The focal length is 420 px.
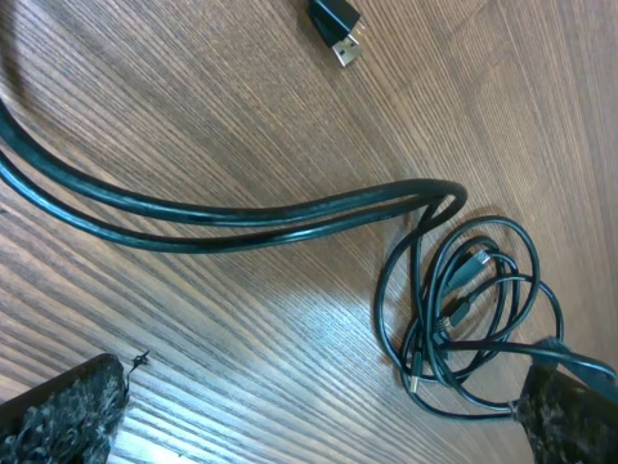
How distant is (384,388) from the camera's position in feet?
1.04

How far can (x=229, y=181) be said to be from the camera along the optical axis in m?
0.20

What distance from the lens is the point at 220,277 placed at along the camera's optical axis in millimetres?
214

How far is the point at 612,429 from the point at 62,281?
0.621 feet

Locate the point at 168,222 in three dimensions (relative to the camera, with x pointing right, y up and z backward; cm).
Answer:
(-6.3, 0.4, -19.1)

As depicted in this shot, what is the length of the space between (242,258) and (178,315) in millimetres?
42

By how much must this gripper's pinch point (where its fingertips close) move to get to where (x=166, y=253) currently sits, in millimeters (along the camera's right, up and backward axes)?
(-69, 24, -101)

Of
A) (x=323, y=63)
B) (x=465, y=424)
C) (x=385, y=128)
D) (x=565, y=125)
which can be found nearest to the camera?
(x=323, y=63)

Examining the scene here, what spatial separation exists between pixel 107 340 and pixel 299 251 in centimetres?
10.3

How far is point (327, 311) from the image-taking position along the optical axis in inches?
10.20

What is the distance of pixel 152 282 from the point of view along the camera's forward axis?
0.20 m

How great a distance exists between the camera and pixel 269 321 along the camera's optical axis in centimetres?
23.9

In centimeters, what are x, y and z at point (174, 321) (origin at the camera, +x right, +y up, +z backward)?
(-6.6, -4.4, -21.0)

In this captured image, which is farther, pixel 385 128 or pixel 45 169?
pixel 385 128

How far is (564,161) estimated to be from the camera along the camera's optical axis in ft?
1.10

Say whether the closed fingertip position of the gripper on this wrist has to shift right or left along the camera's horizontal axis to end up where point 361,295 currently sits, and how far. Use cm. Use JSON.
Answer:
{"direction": "right", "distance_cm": 3.0}

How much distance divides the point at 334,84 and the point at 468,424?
1.196 feet

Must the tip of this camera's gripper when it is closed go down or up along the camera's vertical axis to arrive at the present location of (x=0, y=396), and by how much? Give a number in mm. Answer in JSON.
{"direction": "down", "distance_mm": 35}

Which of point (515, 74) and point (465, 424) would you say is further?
point (465, 424)

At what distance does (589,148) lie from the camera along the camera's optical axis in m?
0.35

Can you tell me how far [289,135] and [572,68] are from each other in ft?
0.78

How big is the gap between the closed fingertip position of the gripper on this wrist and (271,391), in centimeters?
17.7

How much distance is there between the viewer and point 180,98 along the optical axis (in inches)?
6.93

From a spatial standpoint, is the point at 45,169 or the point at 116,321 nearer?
the point at 45,169

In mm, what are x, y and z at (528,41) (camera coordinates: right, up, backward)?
(145, 125, -267)

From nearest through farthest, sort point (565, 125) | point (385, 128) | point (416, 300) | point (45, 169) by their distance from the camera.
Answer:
point (45, 169)
point (385, 128)
point (416, 300)
point (565, 125)

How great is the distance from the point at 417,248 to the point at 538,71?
0.15 metres
